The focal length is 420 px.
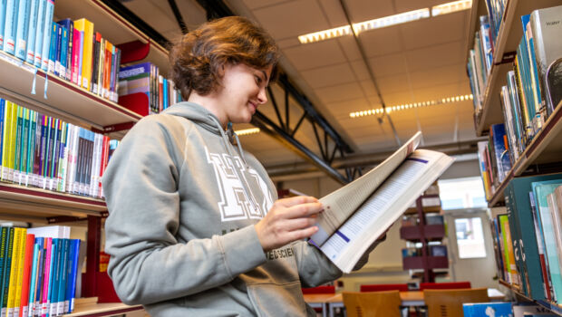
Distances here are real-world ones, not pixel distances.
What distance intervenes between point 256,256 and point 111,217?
281 millimetres

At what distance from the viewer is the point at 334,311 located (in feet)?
16.2

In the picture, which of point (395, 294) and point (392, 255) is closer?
point (395, 294)

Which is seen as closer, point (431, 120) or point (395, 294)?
point (395, 294)

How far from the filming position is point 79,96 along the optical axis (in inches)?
74.6

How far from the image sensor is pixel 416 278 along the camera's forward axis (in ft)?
27.6

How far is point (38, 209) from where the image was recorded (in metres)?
1.98

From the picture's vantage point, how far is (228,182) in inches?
37.9

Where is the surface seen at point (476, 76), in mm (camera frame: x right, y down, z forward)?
(1184, -497, 2559)

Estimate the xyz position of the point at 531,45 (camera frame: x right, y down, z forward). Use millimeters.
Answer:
(726, -327, 1223)

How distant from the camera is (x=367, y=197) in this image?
912 millimetres

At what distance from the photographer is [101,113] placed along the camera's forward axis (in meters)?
2.15

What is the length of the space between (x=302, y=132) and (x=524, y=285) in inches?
272

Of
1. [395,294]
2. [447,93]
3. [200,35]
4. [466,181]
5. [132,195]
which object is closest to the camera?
[132,195]

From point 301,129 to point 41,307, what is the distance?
6.80 m

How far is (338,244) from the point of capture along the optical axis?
0.85 metres

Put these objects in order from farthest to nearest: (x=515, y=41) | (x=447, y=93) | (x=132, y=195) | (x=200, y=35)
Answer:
1. (x=447, y=93)
2. (x=515, y=41)
3. (x=200, y=35)
4. (x=132, y=195)

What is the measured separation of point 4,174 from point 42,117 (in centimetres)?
30

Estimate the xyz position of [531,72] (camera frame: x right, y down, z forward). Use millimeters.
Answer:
(754, -260, 1270)

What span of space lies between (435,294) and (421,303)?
0.24 m

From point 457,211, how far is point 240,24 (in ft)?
35.6

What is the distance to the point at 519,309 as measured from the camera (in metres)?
1.65

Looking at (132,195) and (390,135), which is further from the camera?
(390,135)
